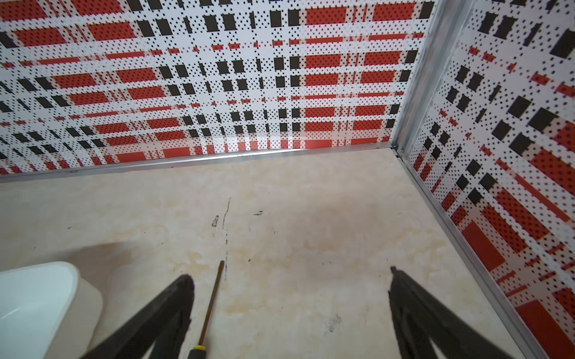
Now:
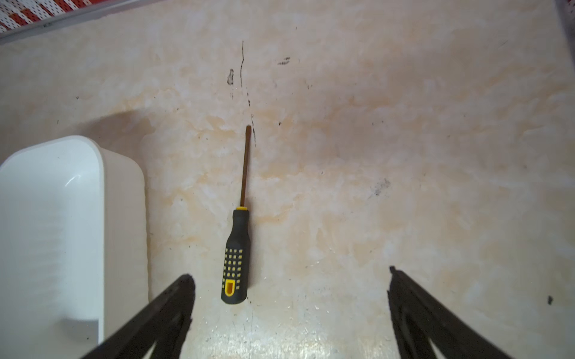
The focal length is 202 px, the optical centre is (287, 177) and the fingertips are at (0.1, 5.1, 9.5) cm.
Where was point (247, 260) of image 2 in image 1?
out of view
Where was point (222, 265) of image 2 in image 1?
out of view
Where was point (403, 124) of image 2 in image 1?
[345, 264]
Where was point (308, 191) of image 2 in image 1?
[269, 327]
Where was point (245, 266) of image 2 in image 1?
out of view
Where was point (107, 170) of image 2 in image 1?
[75, 296]
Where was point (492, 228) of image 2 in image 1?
out of view
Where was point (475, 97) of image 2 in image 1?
[391, 247]
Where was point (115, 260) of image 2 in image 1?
out of view
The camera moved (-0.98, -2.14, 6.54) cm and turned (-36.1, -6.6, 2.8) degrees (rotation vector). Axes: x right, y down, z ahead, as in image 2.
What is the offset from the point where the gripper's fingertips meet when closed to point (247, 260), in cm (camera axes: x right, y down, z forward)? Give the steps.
In image 1: out of view, so can't triangulate
Depth ≈ 22.7 cm
Right of the camera ≈ -4.4 cm
Down from the camera ≈ 8.7 cm
Offset = (right, down, depth) - fingertips = (-4.4, 8.7, 22.7) - (0.1, 5.1, 9.5) = (-4.5, 3.6, 13.2) cm
Would closing now pinch that exact spot? no
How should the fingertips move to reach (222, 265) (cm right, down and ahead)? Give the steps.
In image 1: out of view, so can't triangulate
Depth ≈ 24.2 cm
Right of the camera ≈ -7.8 cm
Down from the camera ≈ 9.9 cm
Offset = (right, down, depth) - fingertips = (-7.8, 9.9, 24.2) - (0.1, 5.1, 9.5) = (-7.9, 4.8, 14.7) cm
Would closing now pinch that exact spot? no
